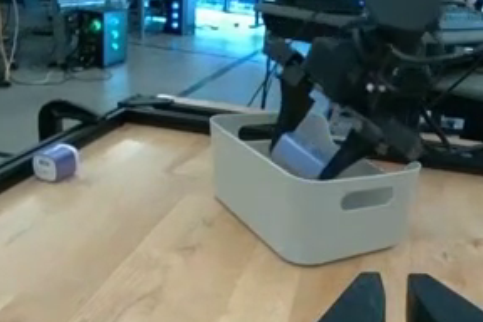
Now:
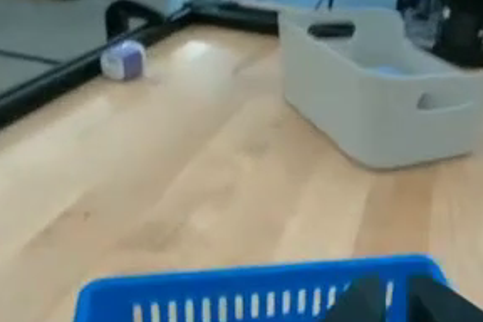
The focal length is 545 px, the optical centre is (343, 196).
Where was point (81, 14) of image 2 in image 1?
[12, 101]
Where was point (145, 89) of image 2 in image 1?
[77, 190]
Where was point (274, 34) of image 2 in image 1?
[206, 134]
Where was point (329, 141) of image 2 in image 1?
[260, 238]
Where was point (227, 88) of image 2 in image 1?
[160, 186]
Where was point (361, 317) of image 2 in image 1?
on the gripper
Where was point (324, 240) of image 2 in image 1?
out of view
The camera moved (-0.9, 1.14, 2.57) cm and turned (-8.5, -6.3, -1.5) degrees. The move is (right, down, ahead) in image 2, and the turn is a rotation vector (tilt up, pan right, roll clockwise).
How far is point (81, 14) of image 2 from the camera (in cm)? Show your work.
Same point in image 1: (12, 101)
Lens distortion: small
Without the rotation = (12, 101) rotated by (8.5, 6.3, 1.5) degrees = (82, 15)
Shift in x = 82 - 81 = 1 px, too small to triangulate
Depth by eye ≈ 355.2 cm
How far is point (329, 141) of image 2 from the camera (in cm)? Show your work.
Same point in image 1: (260, 238)
Lens distortion: small
Without the rotation = (260, 238) rotated by (8.5, 6.3, 1.5) degrees = (321, 156)
Shift in y = 156 - 141 = 15 px
Pixels from centre = 156 - 196 = -40 px
Depth = (focal length · move down - pixels from centre · move ahead) / shift = (545 · 1.14 - (-40) · 2.57) / 15 = (621.3 - (-102.8)) / 15 = 724.1 / 15 = 48.3 cm
